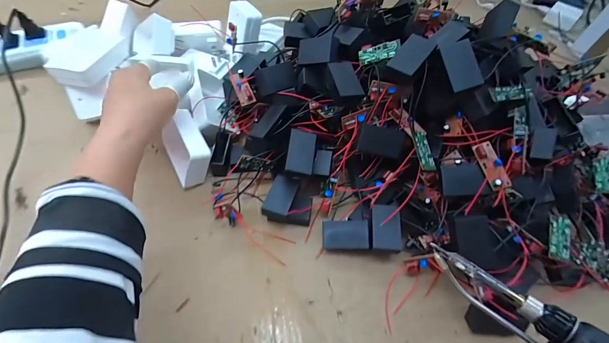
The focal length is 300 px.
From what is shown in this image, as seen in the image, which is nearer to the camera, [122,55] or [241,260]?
[241,260]

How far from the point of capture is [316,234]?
1.097 ft

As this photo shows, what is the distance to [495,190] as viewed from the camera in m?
0.281

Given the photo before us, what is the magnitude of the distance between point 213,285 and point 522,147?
0.330 metres

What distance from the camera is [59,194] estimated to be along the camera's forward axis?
0.207m

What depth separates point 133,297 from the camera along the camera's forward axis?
21.0 centimetres

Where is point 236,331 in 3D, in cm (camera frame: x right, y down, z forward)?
(-6.3, 14.9, 27.7)

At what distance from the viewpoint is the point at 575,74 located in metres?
0.385

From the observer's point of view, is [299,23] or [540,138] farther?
[299,23]

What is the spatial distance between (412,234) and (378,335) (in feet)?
0.343

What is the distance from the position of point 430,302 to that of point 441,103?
0.202 m

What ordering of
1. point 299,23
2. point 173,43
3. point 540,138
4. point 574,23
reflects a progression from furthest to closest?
point 574,23 → point 173,43 → point 299,23 → point 540,138

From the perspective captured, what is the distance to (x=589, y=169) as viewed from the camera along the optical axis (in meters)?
0.364

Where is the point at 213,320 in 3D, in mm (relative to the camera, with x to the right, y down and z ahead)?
(-87, 141, 282)

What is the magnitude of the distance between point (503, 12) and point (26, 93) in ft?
2.085

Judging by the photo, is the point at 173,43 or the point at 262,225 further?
the point at 173,43

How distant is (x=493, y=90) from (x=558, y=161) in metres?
0.137

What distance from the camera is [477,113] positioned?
1.013 ft

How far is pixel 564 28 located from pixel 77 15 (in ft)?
3.142

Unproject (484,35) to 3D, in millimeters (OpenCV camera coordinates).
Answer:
(188, -142, 318)

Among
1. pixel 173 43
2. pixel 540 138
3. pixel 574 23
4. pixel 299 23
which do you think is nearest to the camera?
pixel 540 138

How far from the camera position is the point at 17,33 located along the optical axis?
0.456 m

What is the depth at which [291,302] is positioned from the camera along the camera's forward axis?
11.54 inches
